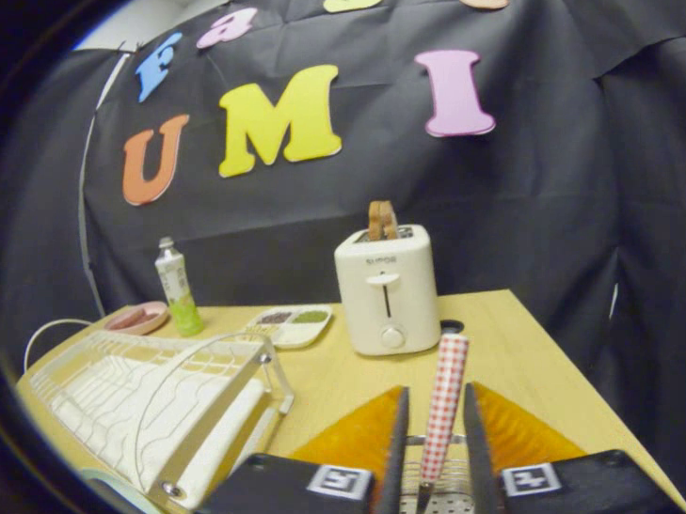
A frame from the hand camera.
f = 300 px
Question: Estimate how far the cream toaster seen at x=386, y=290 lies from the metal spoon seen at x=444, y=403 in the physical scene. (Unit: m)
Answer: ~0.262 metres

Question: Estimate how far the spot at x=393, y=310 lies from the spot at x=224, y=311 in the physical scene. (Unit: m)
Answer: ~0.519 metres

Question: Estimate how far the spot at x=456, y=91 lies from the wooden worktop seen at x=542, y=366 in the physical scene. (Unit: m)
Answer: ~0.714 metres

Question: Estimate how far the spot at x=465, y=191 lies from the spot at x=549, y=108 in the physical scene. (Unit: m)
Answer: ~0.361 metres

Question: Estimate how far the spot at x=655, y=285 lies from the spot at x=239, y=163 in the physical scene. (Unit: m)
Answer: ~1.084 metres

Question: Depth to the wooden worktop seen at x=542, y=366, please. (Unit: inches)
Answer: ~10.7 inches

